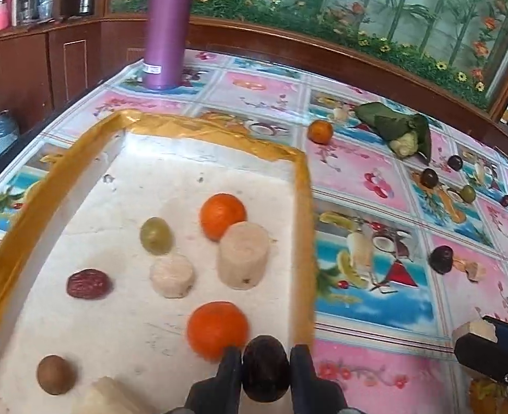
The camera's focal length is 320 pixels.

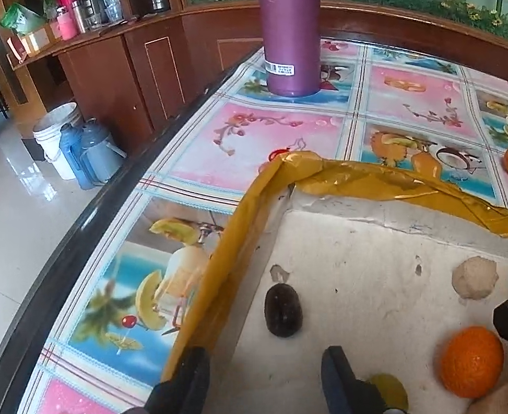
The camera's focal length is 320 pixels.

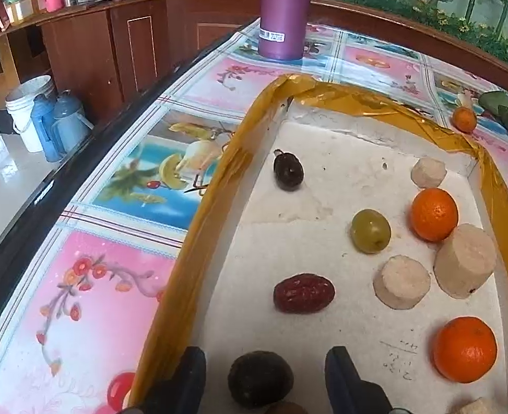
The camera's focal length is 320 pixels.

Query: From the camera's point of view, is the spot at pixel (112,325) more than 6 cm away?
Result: yes
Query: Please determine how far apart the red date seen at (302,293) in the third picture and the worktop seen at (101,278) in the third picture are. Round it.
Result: The distance is about 11 cm.
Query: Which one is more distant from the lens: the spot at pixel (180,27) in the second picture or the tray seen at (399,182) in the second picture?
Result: The spot at pixel (180,27) in the second picture is further.
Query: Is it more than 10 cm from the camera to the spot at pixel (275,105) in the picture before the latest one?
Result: yes
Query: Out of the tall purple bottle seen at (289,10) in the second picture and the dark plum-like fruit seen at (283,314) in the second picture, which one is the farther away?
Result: The tall purple bottle is the farther one.
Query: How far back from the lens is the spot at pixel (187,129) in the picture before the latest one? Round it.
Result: Its depth is about 29 cm.
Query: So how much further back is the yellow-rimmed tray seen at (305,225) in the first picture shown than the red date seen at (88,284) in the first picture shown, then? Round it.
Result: The yellow-rimmed tray seen at (305,225) in the first picture shown is 5 cm farther back.
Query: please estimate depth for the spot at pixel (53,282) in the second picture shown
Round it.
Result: Its depth is about 19 cm.
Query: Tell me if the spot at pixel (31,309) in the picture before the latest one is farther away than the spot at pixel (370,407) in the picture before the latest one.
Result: yes
